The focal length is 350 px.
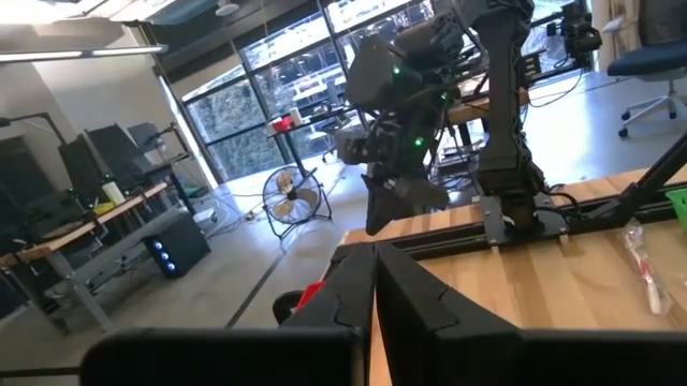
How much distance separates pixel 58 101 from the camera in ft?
12.713

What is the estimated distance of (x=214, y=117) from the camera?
5.094 m

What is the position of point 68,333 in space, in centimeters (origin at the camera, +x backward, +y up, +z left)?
(-315.1, -126.3, 254.3)

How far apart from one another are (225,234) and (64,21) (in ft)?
10.012

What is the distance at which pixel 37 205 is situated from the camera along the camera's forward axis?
306.3 centimetres

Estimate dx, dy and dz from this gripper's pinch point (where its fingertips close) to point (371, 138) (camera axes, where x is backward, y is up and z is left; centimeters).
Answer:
(-29.3, 8.5, -2.0)

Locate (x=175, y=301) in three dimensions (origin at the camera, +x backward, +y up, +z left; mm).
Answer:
(-2977, -910, 1466)

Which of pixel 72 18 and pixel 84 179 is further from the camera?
pixel 72 18

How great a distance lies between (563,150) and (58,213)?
441.9cm

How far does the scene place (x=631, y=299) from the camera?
1.402 ft

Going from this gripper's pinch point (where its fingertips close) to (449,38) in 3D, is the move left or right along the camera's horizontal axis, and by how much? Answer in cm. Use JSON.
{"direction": "right", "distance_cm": 11.1}

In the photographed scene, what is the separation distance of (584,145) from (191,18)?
15.911 ft

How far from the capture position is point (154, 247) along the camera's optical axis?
133.05 inches

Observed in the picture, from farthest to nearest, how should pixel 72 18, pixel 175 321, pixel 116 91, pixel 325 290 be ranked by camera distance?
pixel 116 91
pixel 72 18
pixel 175 321
pixel 325 290

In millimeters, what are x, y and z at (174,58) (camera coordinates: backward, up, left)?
(-4923, 1970, 2443)

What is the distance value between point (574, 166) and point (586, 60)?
1152 millimetres

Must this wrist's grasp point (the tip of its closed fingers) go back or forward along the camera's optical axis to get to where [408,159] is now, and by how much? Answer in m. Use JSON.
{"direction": "forward", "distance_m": 0.307}

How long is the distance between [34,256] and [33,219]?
394 millimetres

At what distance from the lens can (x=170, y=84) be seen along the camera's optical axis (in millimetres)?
5062

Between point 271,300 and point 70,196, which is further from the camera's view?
point 70,196

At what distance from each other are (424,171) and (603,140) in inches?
119.70

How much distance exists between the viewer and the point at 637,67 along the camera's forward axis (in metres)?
2.574

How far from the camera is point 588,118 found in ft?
10.771

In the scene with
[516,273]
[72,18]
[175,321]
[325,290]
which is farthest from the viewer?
[72,18]

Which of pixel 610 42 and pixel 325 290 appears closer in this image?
pixel 325 290

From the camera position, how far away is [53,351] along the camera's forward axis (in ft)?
9.620

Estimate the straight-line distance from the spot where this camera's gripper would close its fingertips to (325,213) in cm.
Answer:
343.8
